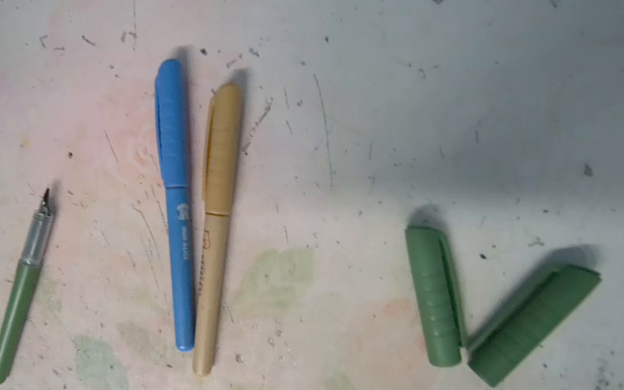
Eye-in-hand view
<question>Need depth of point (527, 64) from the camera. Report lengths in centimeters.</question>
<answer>I'd say 17.9 cm.</answer>
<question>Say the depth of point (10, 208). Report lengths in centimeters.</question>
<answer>Roughly 20.3 cm.</answer>
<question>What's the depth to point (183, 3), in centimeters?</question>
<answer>It's about 19.5 cm away.</answer>
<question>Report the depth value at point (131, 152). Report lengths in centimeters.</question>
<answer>It's 19.5 cm away.</answer>
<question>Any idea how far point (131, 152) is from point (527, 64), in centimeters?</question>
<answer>Approximately 18.8 cm.</answer>
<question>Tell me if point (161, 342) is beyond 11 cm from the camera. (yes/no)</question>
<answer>yes</answer>
